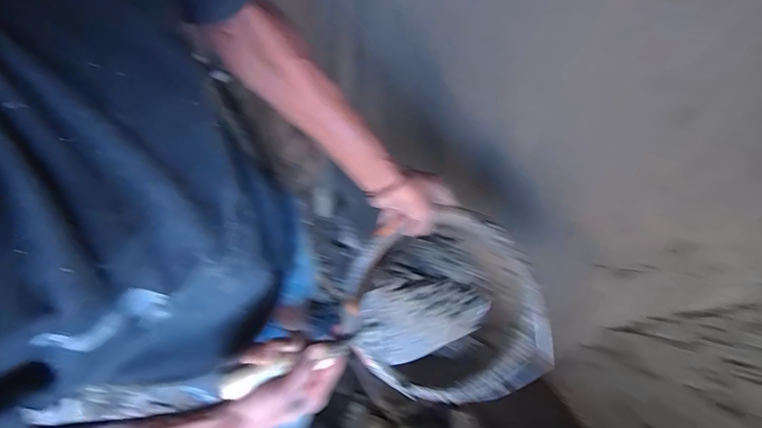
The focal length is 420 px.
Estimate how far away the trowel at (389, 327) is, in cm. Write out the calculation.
Edge pixels: (220, 378), (482, 321)
Real size ≈ 30.7 cm
Size in pixels = √((482 − 220)² + (378 − 321)²) = 268 px
Depth = focal length × real size ÷ size in pixels = 420 × 30.7 ÷ 268 = 48.1 cm
